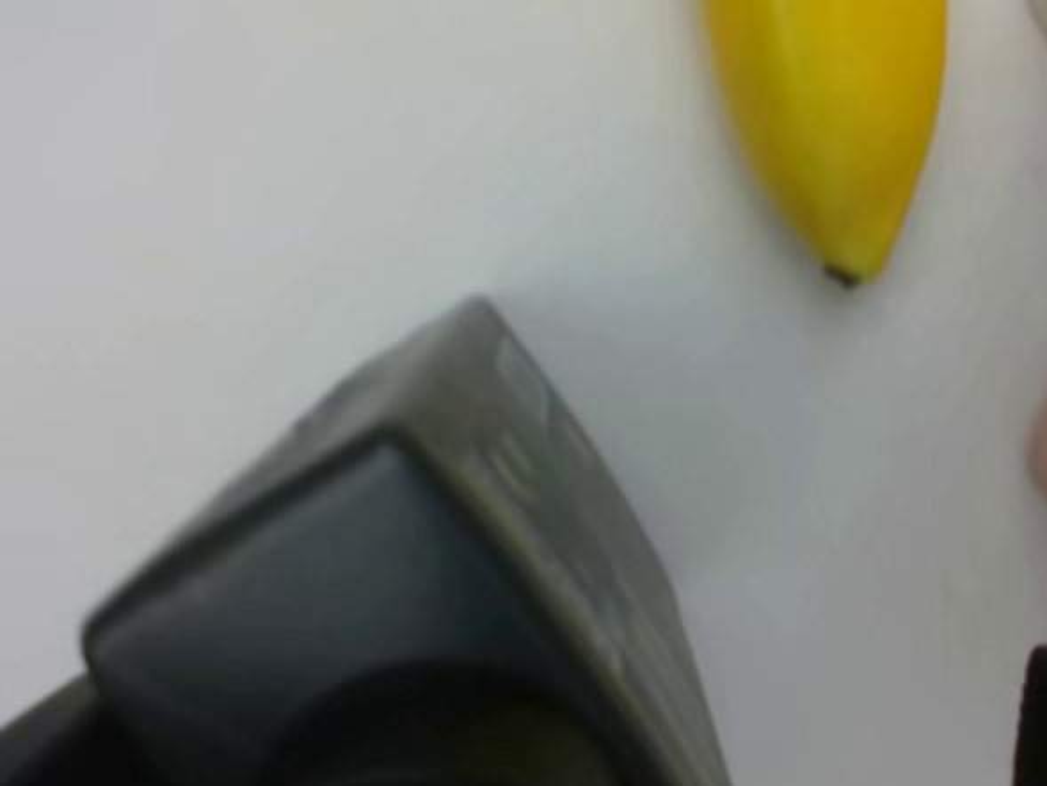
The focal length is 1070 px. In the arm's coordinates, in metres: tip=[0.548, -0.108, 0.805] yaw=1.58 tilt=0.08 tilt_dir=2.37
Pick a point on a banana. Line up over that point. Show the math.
Banana: pixel (831, 80)
Where the gripper would land: (569, 475)
Offset right in the image ≈ 0.035 m
Offset up in the image ≈ 0.065 m
Image right, in the arm's axes = (cos(yaw), sin(yaw)) = (cos(1.58), sin(1.58)) = (-0.009, 1.000)
Image up, in the arm's axes = (-sin(yaw), cos(yaw)) = (-1.000, -0.009)
Move = offset right × image right + offset up × image up = 0.035 × (-0.009, 1.000) + 0.065 × (-1.000, -0.009) = (-0.065, 0.034) m
Goal = tip + move = (0.548, -0.108) + (-0.065, 0.034) = (0.483, -0.074) m
Length of the move = √((-0.065)² + 0.034²) = 0.073 m
Lined up before the move (within 0.02 m)? 0.073 ≥ 0.02, so no
